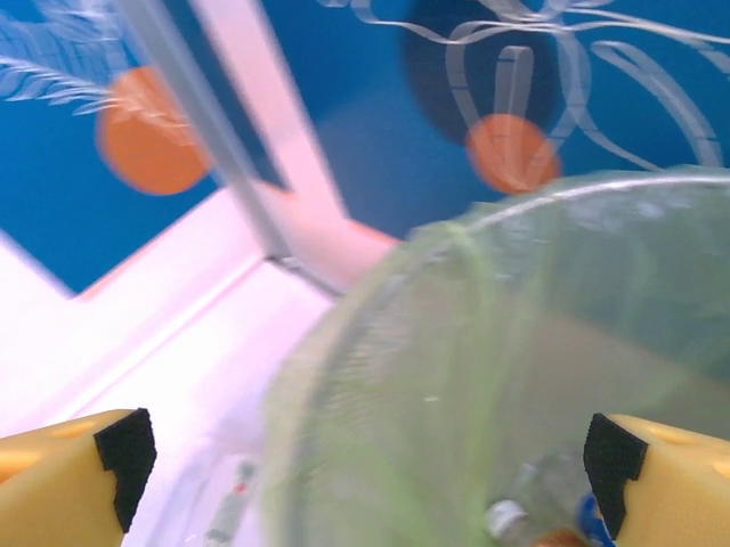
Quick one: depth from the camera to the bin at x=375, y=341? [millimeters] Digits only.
196
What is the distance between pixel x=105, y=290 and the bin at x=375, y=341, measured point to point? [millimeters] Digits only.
541
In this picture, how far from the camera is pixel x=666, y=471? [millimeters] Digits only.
70
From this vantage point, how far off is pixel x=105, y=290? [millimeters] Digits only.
604
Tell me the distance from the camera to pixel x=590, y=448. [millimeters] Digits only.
93
